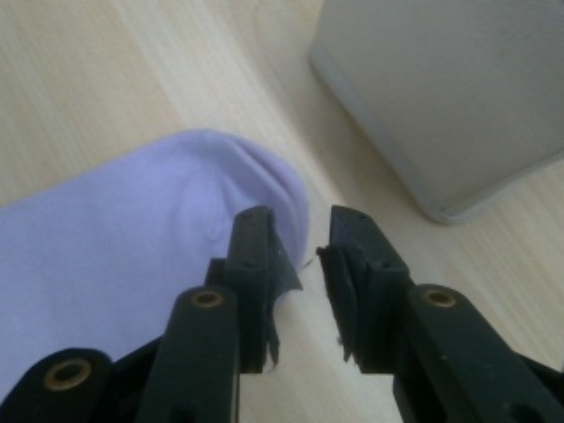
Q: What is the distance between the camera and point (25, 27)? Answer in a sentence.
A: It's 16.8 cm away.
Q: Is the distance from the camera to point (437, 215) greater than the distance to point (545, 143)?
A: Yep.
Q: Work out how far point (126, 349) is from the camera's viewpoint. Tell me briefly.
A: 13.3 cm.
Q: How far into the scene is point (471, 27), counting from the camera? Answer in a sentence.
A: Point (471, 27) sits about 10.6 cm away.
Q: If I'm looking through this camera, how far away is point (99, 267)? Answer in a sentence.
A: It's 14.3 cm away.
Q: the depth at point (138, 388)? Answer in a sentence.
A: That's 6.1 cm.
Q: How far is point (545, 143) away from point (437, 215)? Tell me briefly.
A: Around 6.1 cm, point to point.
